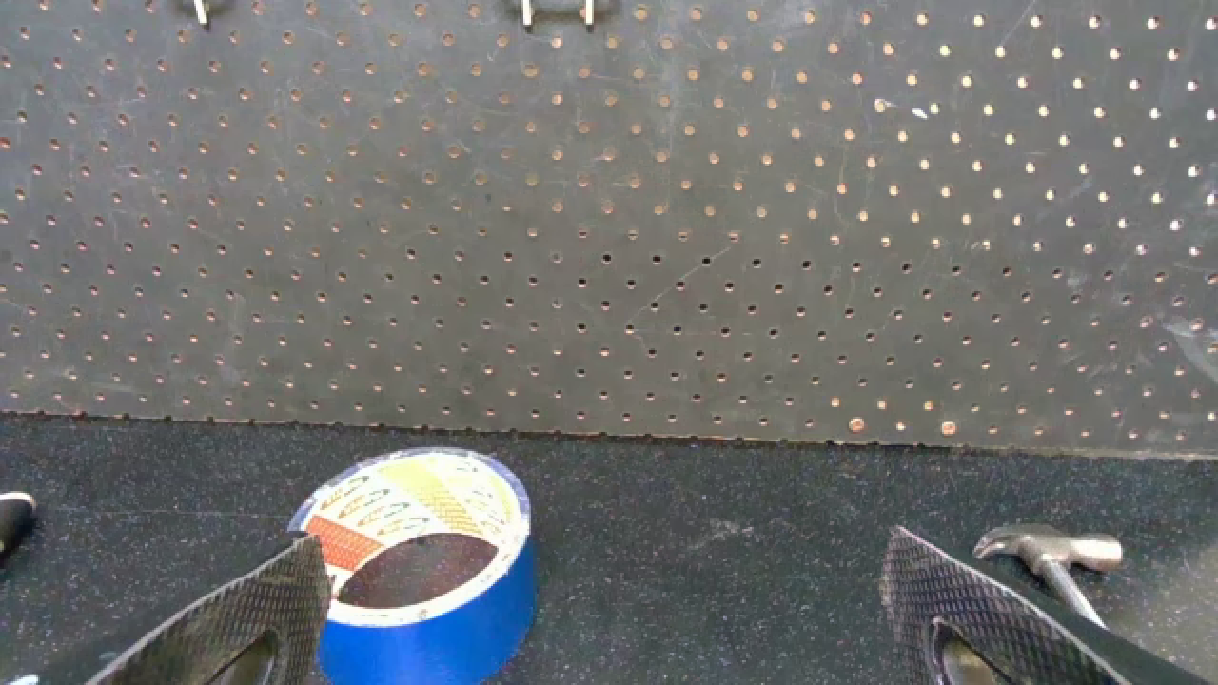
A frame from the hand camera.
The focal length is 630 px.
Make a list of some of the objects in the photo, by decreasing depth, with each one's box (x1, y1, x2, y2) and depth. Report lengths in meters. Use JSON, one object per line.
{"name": "metal claw hammer", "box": [974, 523, 1123, 628], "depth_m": 0.269}
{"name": "blue tape roll", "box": [289, 449, 535, 685], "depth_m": 0.217}

